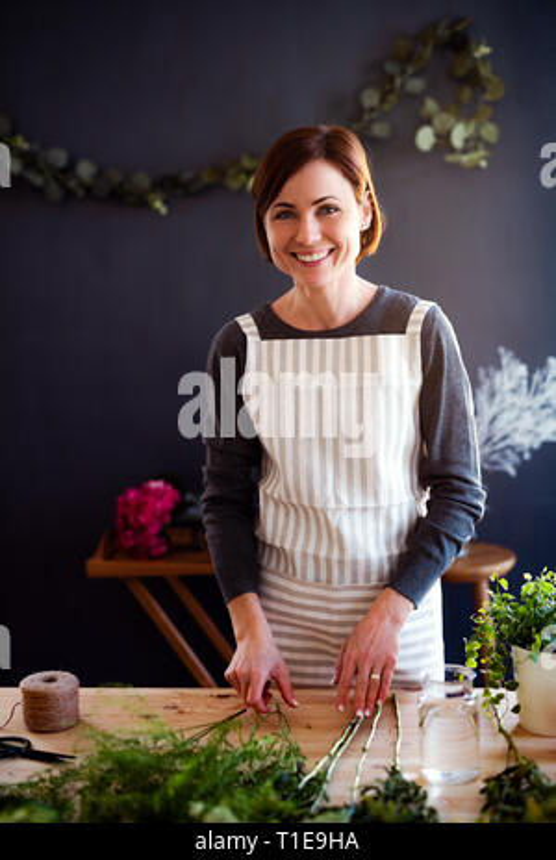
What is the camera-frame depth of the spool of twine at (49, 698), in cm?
131.4
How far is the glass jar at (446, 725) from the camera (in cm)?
113.8
